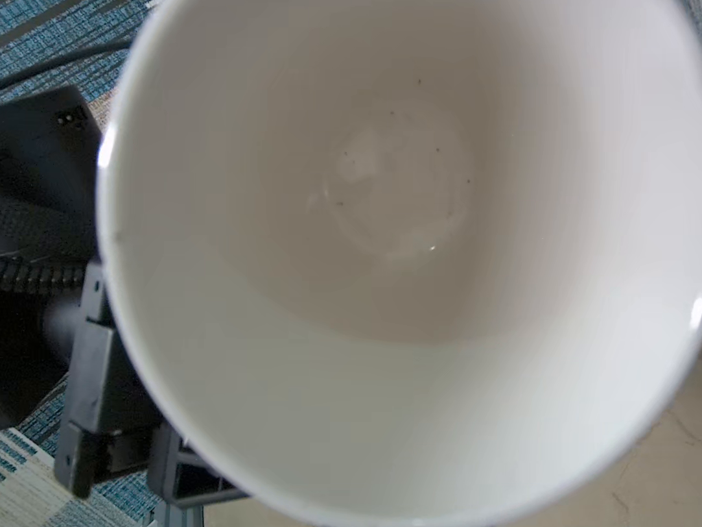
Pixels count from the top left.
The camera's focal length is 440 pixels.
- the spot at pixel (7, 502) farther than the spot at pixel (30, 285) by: 20.6 inches.
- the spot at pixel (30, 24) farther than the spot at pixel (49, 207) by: 15.5 inches.
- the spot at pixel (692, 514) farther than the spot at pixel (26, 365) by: 4.0 inches.
